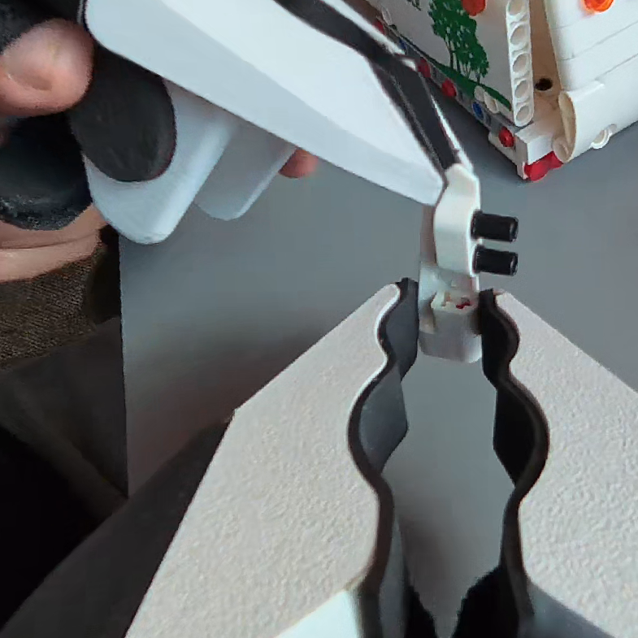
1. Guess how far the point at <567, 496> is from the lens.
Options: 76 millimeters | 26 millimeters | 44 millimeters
76 millimeters
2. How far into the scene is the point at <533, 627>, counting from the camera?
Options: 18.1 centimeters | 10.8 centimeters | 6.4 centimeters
6.4 centimeters
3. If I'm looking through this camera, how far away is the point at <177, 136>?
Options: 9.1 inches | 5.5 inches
5.5 inches
